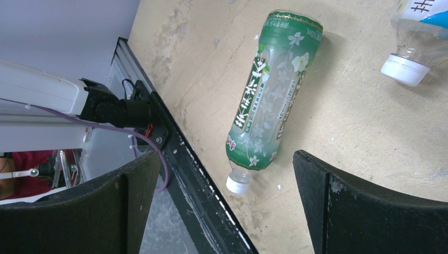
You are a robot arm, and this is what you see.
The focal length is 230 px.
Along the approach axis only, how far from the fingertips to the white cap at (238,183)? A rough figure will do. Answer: 5 cm
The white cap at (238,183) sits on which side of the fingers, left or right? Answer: right
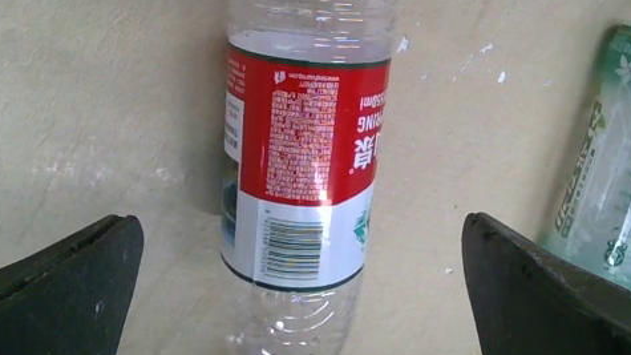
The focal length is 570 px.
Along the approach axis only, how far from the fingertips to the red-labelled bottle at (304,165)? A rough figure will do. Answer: 5 cm
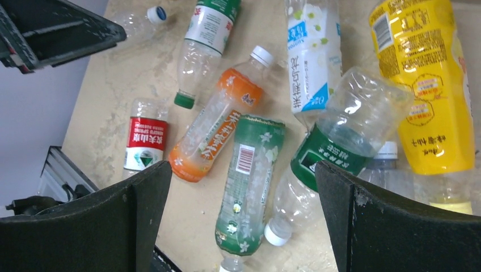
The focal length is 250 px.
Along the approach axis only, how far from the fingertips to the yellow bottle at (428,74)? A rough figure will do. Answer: 10 cm
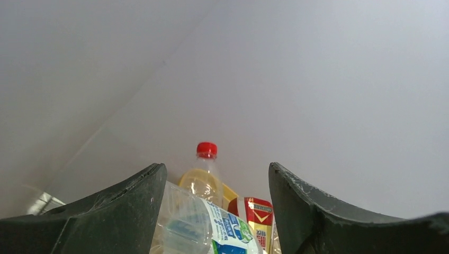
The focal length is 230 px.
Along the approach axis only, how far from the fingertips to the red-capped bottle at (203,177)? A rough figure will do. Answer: 10 cm
